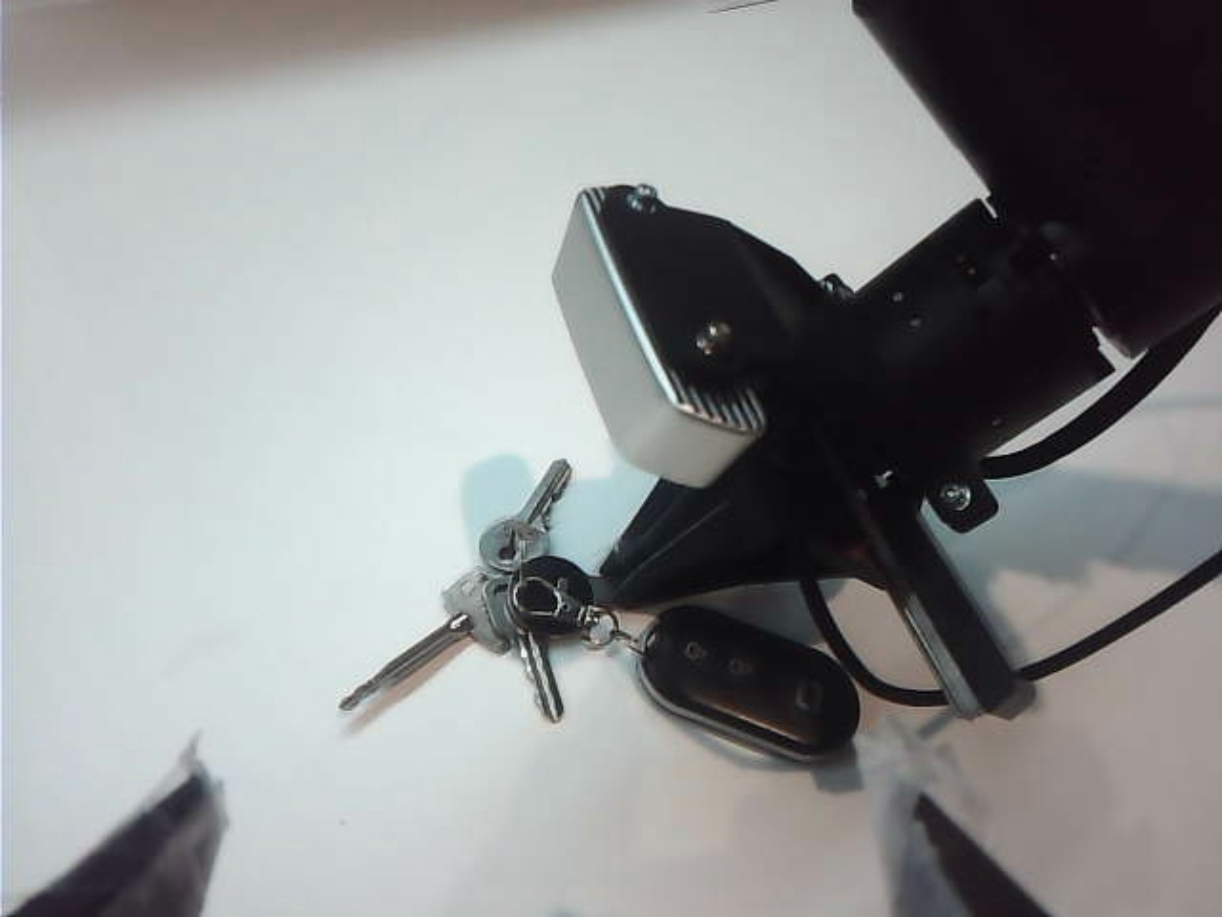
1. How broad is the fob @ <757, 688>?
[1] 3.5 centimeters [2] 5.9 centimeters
[1]
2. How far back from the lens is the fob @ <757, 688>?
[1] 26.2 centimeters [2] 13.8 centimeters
[1]
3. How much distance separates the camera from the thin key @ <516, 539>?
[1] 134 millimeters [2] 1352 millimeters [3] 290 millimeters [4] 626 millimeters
[3]
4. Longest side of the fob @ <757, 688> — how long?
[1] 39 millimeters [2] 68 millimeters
[2]
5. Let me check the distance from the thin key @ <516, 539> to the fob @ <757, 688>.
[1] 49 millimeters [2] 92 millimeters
[2]
